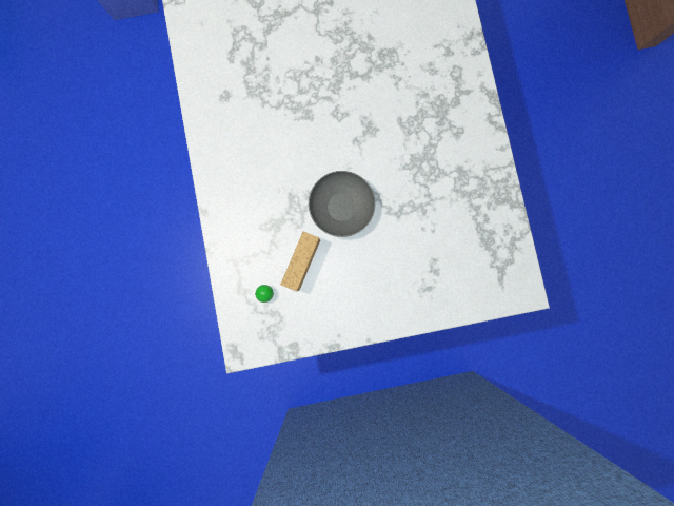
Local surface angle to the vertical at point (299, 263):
90 deg
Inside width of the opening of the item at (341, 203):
0.14 m
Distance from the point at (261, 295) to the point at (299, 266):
0.11 m
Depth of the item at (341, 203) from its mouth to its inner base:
0.04 m
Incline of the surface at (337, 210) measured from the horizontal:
0 deg
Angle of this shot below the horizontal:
86 deg
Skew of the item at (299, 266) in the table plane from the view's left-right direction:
68 deg
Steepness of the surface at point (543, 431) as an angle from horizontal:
90 deg
